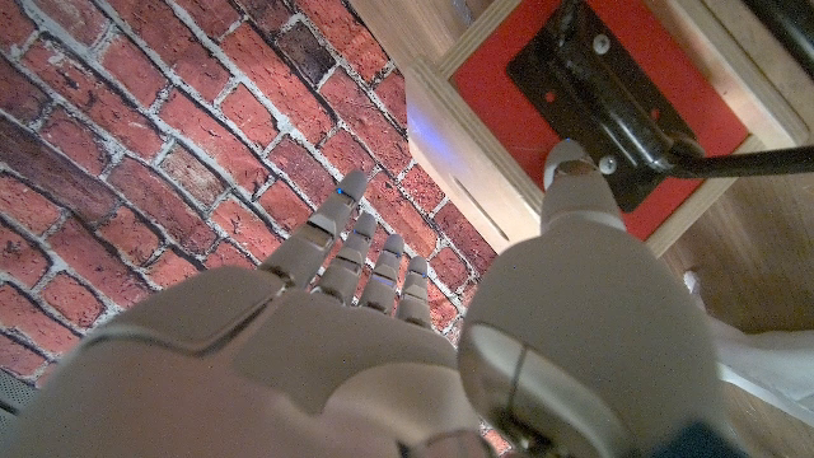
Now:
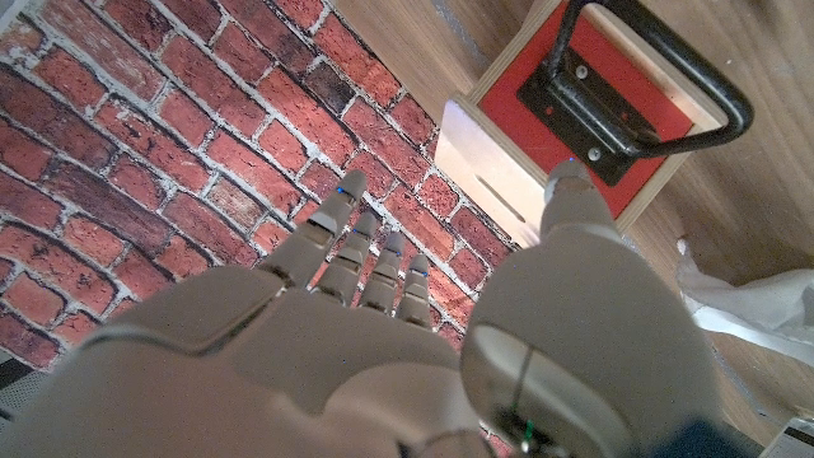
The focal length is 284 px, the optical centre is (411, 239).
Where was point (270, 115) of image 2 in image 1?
[235, 78]
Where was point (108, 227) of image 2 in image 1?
[41, 190]
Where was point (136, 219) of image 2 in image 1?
[75, 184]
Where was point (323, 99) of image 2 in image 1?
[298, 66]
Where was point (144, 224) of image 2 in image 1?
[85, 190]
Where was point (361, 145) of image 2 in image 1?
[340, 123]
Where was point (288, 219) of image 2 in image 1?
[252, 199]
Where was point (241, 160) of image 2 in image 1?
[200, 128]
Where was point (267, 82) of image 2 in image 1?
[233, 38]
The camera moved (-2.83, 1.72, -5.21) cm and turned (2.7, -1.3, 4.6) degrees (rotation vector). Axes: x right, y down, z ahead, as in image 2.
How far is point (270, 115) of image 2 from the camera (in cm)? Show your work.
In image 1: (235, 78)
Lens distortion: small, but non-square pixels can throw off triangulation
Estimated depth ≈ 52.5 cm
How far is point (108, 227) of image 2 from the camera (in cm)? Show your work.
In image 1: (41, 190)
Lens distortion: small
Without the rotation = (41, 190) rotated by (-2.7, 1.3, -4.6) degrees = (57, 233)
Disparity in x = 57 − 108 = -51 px
Pixels from centre = 57 − 411 = -354 px
Depth = (focal length × move right − pixels from centre × move ahead) / disparity = (284 × (-2.83) − (-354) × (-5.21)) / (-51) = (-803.72 − 1844.34) / (-51) = -2648.06 / (-51) = 51.9 cm
